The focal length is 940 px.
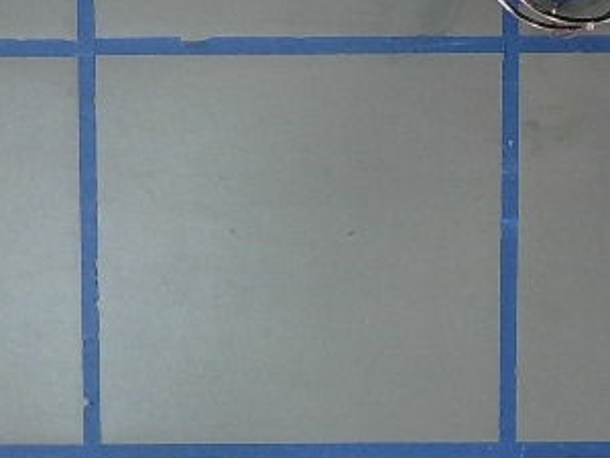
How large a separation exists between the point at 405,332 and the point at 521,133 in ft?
0.444

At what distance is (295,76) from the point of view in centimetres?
54.4

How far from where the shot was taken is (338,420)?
574mm

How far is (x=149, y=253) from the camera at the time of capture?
1.878 feet

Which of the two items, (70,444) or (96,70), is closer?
(96,70)

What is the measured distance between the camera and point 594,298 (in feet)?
1.774

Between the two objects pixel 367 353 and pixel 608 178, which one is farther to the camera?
pixel 367 353

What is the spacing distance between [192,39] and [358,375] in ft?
0.717

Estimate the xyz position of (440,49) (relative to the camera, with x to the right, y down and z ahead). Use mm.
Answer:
(77, -102, 530)

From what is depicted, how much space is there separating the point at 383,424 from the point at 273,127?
0.612ft

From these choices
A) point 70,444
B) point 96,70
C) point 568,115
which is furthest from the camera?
point 70,444

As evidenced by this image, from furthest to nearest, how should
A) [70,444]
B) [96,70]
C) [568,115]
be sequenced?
[70,444] > [96,70] > [568,115]

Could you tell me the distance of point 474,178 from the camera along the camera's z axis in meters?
0.539

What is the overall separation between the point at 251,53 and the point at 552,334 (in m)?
0.240

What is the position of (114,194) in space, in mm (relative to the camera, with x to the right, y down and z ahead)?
(-109, -21, 569)

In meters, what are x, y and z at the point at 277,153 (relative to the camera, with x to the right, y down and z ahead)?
(-0.016, -0.044, 0.553)

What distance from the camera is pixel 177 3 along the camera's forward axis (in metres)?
0.546

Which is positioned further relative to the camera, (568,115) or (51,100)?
(51,100)

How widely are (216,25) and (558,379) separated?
0.942ft

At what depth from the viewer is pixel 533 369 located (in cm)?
55.2

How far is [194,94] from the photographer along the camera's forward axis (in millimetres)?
554

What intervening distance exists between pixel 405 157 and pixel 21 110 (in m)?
0.224

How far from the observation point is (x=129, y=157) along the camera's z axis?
56.5cm
